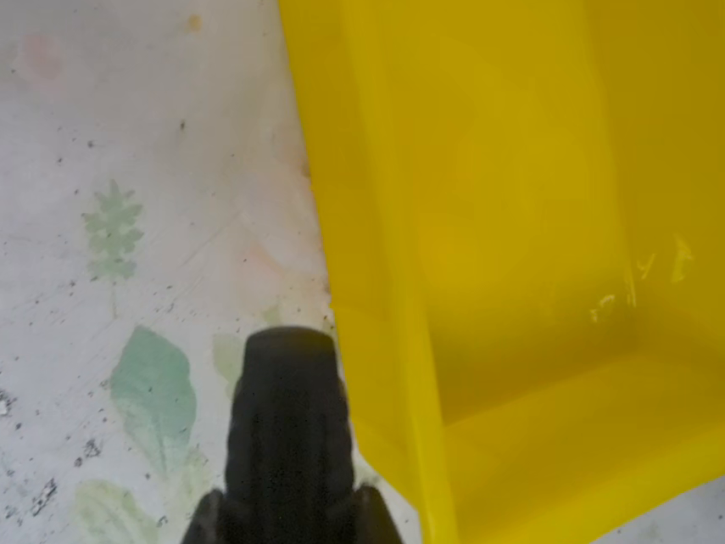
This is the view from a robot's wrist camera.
Prompt: How far is point (472, 327) from me, looking through this camera?
(a) 49 cm
(b) 27 cm
(c) 15 cm
Response: (b)

Prompt: Distance from camera to point (382, 125): does it exceed 7 cm?
(a) No
(b) Yes
Response: (b)

Prompt: Estimate how far from the lens point (653, 468) is.
(a) 15 cm
(b) 22 cm
(c) 10 cm
(d) 7 cm
Response: (b)

Prompt: Need the farther of point (639, 451) and point (2, 291) from the camera.
(a) point (639, 451)
(b) point (2, 291)
Response: (a)

Prompt: Give me the direct distance from point (653, 468) to point (4, 537).
(a) 54 cm
(b) 35 cm
(c) 23 cm
(d) 15 cm
Response: (c)

Prompt: Distance of point (242, 313) from the lens?
(a) 35 cm
(b) 23 cm
Response: (b)

Prompt: How far does point (4, 537) lie from the point of view of this shot?
(a) 5 cm
(b) 10 cm
(c) 41 cm
(d) 20 cm
Response: (d)

Prompt: Taking depth into account, what's the distance between point (242, 313) and point (382, 125)?
(a) 10 cm
(b) 1 cm
(c) 2 cm
(d) 5 cm
Response: (a)

